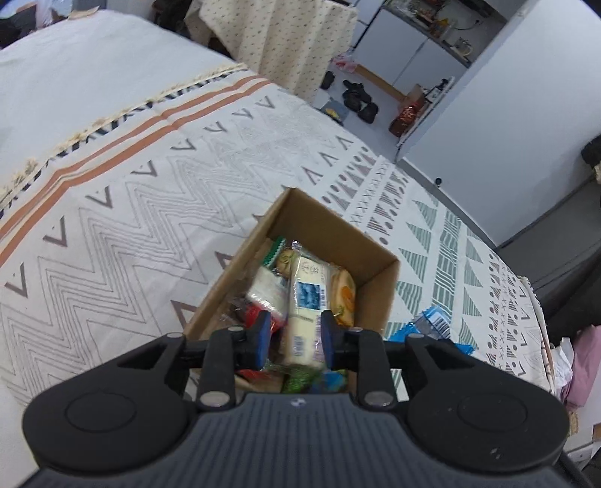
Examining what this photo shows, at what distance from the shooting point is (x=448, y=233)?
0.57m

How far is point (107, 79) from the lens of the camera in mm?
390

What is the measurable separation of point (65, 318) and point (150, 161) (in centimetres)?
24.5

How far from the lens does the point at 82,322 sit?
216mm

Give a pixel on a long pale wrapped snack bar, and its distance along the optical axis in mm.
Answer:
(306, 297), 265 mm

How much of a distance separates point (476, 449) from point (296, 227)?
11.72 inches

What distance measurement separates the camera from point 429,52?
68.96 inches

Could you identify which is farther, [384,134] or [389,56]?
[389,56]

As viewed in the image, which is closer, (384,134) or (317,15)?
(317,15)

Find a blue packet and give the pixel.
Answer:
(438, 327)

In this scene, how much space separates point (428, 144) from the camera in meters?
1.35

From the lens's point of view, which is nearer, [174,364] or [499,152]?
[174,364]

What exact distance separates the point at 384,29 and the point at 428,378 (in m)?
2.71

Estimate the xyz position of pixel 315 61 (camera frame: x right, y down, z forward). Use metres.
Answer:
(0.055, -0.573, 0.710)

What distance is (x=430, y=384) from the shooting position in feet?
0.20

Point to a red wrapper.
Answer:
(259, 314)

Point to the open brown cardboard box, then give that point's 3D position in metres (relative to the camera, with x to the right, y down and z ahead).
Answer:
(340, 229), at (0.047, -0.022, 0.300)

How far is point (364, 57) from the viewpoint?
6.793 feet

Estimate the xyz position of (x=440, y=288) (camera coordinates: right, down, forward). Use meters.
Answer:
(0.263, 0.070, 0.463)

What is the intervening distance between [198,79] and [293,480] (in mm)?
643

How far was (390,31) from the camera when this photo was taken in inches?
69.99

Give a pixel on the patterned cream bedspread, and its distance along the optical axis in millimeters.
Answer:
(143, 210), 307 millimeters
